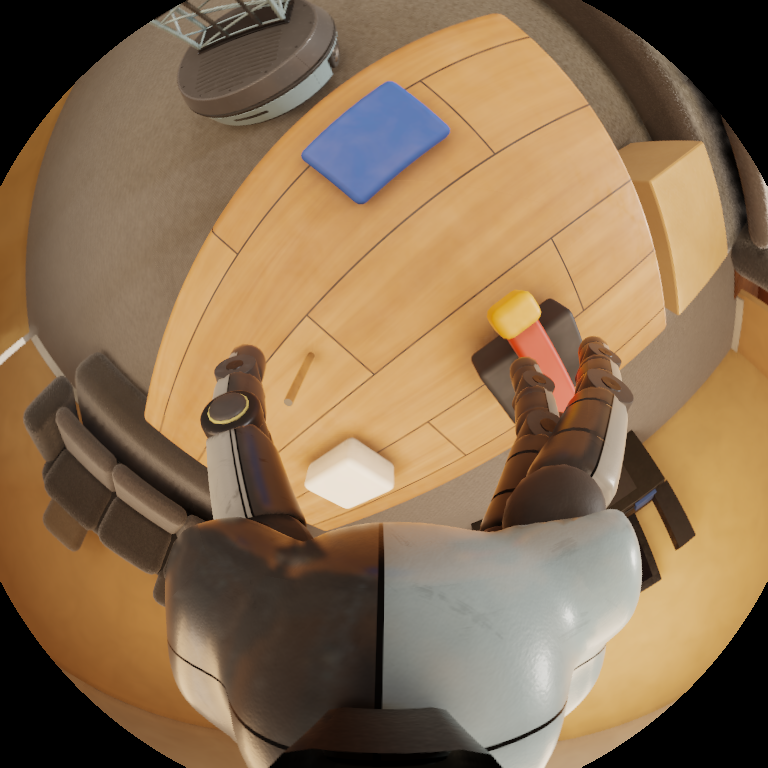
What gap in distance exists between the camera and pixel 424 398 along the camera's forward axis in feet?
1.232

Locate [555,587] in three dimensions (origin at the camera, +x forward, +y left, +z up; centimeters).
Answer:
(2.2, -2.4, -2.8)

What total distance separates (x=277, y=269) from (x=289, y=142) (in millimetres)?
155

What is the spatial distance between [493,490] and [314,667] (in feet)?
7.536

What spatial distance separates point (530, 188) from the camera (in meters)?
0.203

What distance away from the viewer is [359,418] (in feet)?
1.311

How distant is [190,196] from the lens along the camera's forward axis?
728 millimetres

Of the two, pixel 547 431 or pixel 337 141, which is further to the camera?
pixel 337 141

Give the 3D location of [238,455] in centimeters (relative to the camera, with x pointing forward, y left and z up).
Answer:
(7.6, 4.9, -2.4)

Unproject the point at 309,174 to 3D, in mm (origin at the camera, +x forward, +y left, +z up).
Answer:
(206, 79, 223)

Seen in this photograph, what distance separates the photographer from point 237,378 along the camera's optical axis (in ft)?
0.380

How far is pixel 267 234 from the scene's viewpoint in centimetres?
24.3

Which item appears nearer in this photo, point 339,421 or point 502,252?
point 502,252

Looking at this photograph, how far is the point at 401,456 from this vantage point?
0.452 metres

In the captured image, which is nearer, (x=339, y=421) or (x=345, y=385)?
(x=345, y=385)

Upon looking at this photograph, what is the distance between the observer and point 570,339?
0.232 meters

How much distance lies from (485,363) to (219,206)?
4.027 feet

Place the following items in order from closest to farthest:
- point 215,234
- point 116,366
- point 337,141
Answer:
point 337,141 → point 215,234 → point 116,366

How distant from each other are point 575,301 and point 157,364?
68.1cm

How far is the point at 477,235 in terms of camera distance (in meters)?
0.244

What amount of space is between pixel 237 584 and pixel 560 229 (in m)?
0.380

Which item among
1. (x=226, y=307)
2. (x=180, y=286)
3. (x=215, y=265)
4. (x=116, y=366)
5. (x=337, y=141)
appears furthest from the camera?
(x=116, y=366)

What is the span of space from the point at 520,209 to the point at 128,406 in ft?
7.205
